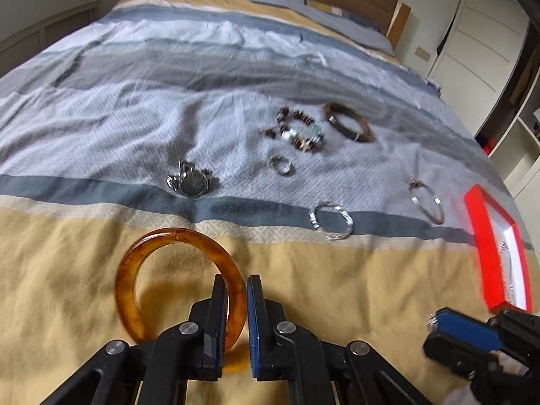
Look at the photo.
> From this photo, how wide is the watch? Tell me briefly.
Maybe 3.0 cm.
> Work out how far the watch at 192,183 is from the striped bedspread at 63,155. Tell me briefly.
Just about 13.5 cm.
